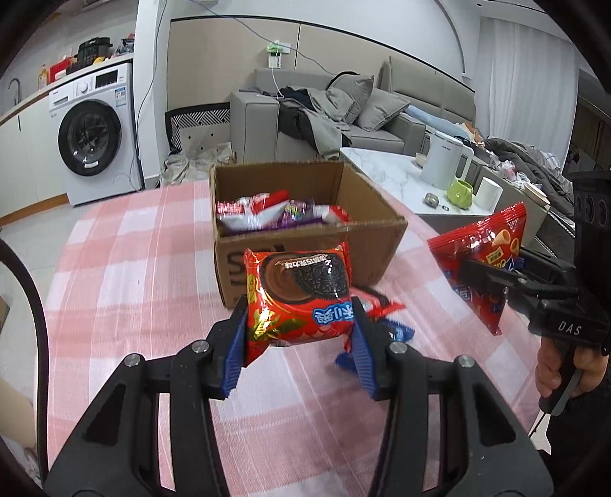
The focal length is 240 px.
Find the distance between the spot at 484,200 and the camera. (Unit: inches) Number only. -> 37.0
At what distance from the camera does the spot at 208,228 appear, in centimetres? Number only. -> 39.0
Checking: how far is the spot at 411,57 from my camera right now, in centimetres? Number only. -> 199.6
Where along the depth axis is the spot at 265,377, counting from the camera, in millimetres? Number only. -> 215
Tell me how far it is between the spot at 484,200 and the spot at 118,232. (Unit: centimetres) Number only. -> 141.0
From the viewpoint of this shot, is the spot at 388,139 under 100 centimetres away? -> No
